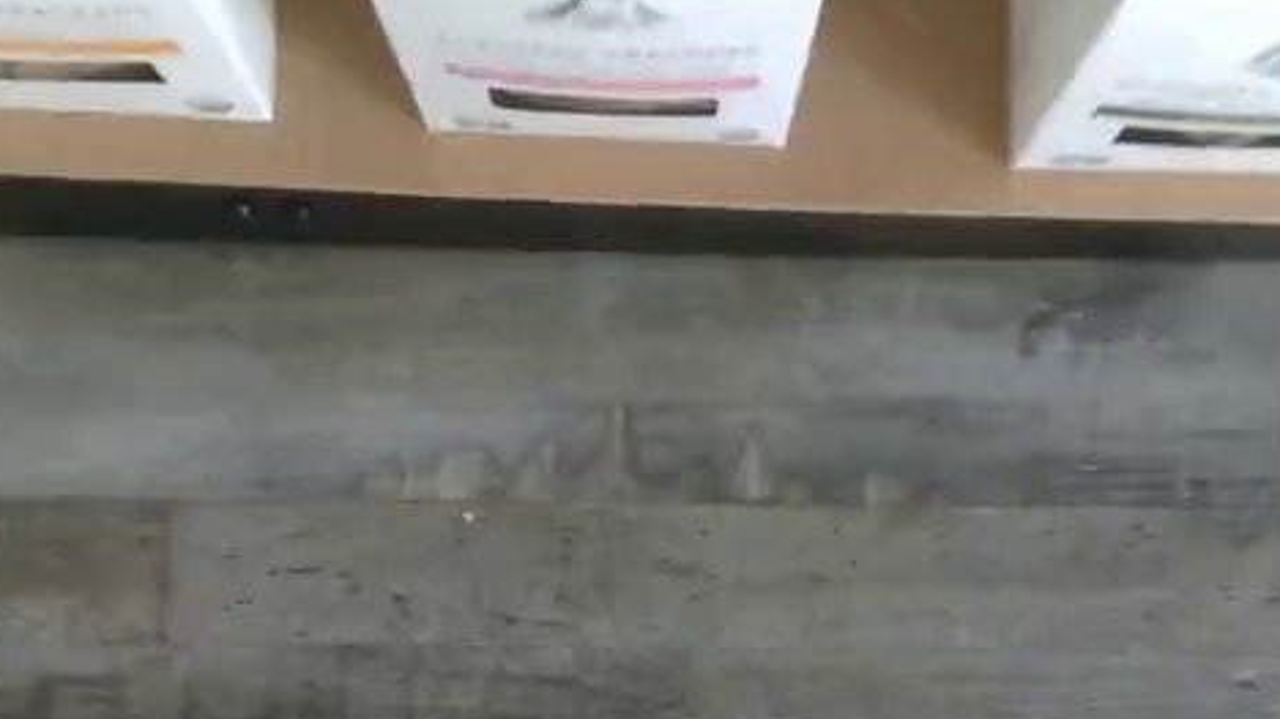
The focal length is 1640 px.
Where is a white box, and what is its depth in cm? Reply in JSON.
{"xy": [551, 20], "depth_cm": 44.3}
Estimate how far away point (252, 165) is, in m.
0.547
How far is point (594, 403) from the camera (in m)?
0.614
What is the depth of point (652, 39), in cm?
45.6
